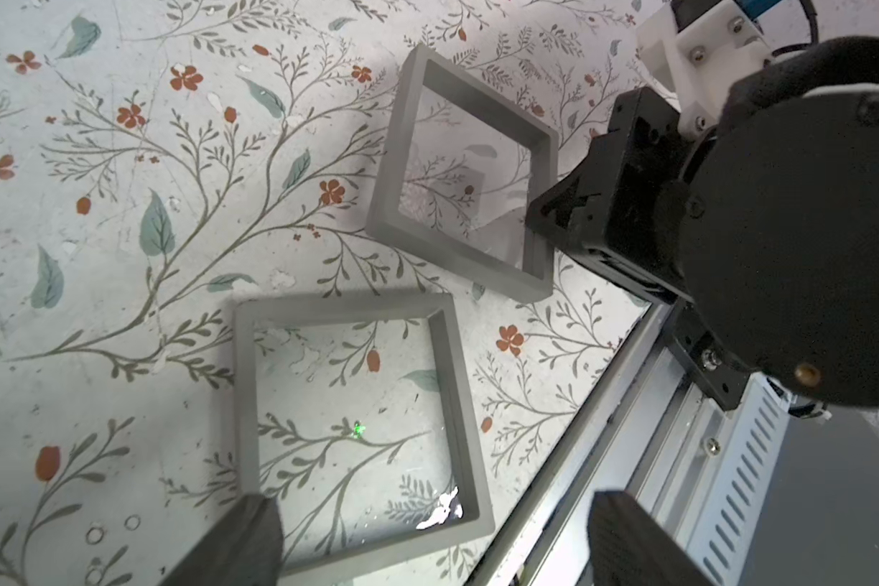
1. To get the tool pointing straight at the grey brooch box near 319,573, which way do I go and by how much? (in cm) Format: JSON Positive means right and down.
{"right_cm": -5, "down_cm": 10}
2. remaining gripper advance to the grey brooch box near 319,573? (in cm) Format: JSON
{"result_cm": 5}
